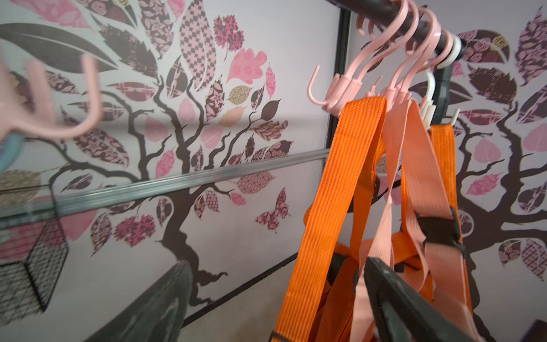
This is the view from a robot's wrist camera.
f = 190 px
### Is the strap seen at (363, 114) sitting left or right of the fingertips?
To bring the tool in line with the strap seen at (363, 114), nudge it right.

### From the hand camera, give the strap seen at (363, 114)'s vertical offset from the gripper centerline. (Unit: centimetres)
In the gripper's frame, the strap seen at (363, 114) sits relative to its pointing line, up or down, at 4.1 cm up.

### What is the projected distance from the fingertips to the strap seen at (363, 114) along the approach direction, in centimetres?
The fingertips would come level with the strap seen at (363, 114) after a forward move of 13.8 cm.

